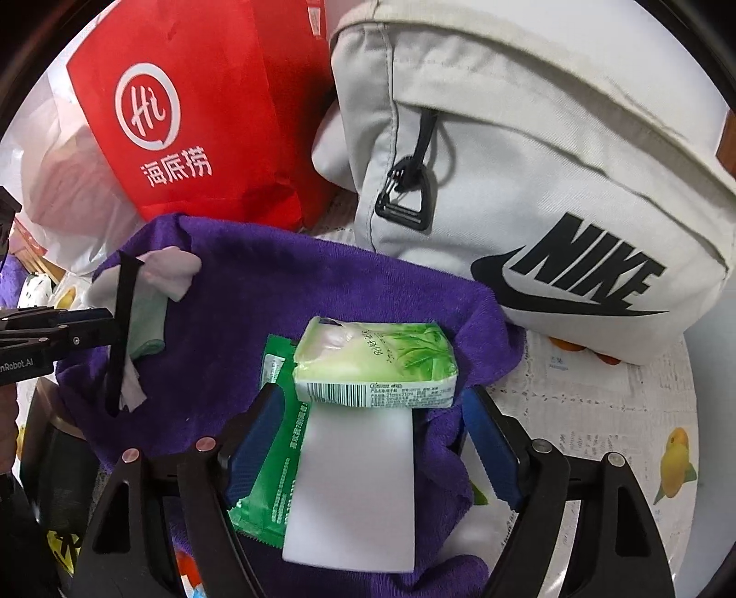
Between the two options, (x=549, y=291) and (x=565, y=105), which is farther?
(x=549, y=291)

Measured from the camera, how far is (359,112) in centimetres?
13.1

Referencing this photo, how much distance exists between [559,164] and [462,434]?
5.25 inches

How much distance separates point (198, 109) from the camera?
12.9cm

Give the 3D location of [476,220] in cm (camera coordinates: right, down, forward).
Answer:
(5.0, -4.5, 12.6)

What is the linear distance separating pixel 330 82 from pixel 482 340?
9.33 inches

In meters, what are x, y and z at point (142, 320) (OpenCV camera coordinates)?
(-0.195, 0.007, 0.180)

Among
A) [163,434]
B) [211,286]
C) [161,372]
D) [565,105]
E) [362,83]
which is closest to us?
[565,105]

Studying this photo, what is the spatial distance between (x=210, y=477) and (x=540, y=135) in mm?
172

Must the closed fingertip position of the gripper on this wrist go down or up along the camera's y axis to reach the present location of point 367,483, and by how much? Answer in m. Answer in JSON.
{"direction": "down", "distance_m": 0.033}

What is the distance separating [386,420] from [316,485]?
4.4cm

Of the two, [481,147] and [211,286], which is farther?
[211,286]

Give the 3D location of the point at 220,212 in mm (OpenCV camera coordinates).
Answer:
(-136, -88, 213)

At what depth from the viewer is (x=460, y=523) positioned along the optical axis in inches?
4.69

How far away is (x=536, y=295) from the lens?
0.138 metres

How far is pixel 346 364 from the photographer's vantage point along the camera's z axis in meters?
0.123

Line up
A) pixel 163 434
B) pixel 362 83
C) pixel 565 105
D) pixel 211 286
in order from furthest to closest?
pixel 211 286
pixel 163 434
pixel 362 83
pixel 565 105

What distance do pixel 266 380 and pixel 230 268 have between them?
4.34 inches

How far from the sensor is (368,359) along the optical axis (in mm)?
125

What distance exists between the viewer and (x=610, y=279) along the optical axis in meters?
0.113

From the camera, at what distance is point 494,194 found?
0.115 metres

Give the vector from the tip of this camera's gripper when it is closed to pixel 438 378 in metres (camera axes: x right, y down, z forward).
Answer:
(0.028, -0.007, -0.007)

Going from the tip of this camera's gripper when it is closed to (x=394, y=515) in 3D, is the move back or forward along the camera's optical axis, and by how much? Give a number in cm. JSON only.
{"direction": "back", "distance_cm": 3.9}

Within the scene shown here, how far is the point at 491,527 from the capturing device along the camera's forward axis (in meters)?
0.116

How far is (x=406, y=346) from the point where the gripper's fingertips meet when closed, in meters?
0.026

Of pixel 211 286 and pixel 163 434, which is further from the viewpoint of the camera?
pixel 211 286

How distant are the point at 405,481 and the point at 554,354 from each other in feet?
0.461
